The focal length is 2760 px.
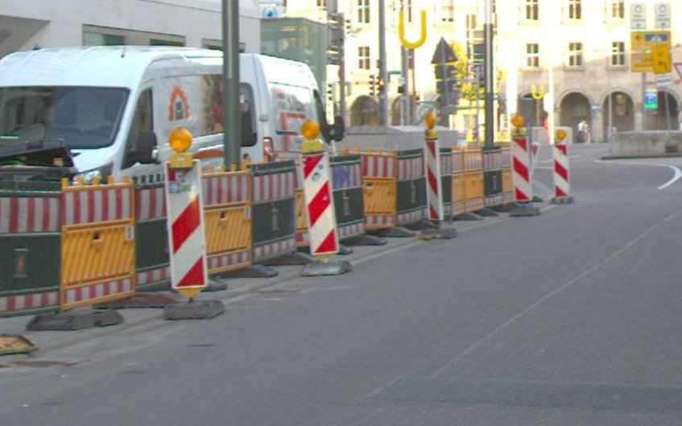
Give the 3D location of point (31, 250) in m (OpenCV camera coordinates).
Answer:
(-2.23, 0.27, 19.82)

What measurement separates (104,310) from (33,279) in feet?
3.87

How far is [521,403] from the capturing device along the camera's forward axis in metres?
15.1

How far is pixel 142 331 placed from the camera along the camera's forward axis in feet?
69.6

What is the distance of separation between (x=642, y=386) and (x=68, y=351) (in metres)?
4.89

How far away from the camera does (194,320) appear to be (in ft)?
72.3

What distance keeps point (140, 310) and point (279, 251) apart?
629 cm

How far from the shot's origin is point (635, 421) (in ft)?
47.0

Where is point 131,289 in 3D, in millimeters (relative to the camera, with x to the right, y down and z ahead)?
(-1706, 619, 22485)

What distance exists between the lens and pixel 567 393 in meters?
15.7

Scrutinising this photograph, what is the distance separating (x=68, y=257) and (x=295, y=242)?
25.7 feet

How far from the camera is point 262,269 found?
1075 inches

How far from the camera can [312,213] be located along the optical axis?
96.0 feet

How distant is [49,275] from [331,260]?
29.8 ft

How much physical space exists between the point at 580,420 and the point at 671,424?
0.47 m

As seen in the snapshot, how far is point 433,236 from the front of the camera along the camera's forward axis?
115ft

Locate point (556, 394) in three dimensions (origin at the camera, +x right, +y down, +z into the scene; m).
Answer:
(1.21, 1.01, 15.59)

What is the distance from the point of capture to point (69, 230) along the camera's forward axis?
20.6 meters
